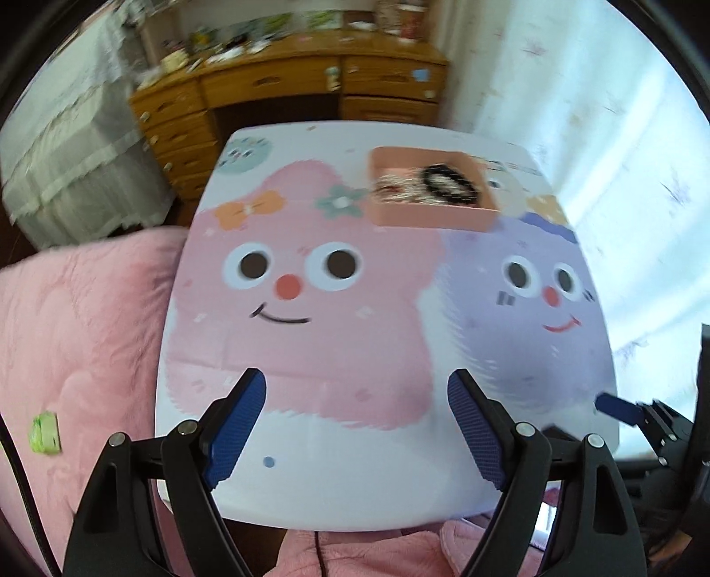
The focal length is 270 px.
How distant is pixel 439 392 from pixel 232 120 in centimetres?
113.7

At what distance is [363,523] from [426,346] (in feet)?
0.688

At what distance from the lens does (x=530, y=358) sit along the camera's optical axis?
28.8 cm

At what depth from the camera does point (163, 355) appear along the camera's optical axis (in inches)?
10.94

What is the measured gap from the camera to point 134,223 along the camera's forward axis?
102.9cm

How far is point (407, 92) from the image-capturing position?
2.311ft

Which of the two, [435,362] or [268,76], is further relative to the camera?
[268,76]

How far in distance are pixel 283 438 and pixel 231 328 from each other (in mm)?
138

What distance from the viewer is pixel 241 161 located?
1.355ft

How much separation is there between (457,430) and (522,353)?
0.128 meters

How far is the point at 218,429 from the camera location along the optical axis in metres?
0.071

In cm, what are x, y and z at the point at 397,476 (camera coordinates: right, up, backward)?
(4.5, -18.0, -23.8)

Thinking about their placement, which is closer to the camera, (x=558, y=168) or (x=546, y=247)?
(x=546, y=247)

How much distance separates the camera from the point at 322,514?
0.219 meters

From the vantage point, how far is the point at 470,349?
0.958 ft

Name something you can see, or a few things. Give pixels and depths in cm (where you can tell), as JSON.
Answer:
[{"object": "pink quilt", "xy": [80, 310]}, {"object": "pink tray", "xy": [432, 213], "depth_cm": 33.0}, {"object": "cartoon-printed table", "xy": [310, 479], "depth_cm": 23.5}, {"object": "wooden desk", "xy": [284, 80], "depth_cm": 65.1}, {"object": "black beaded bracelet", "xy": [448, 183]}]

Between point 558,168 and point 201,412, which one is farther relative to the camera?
point 558,168

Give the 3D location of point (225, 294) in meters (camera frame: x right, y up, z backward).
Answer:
(-0.159, 0.008, -0.312)
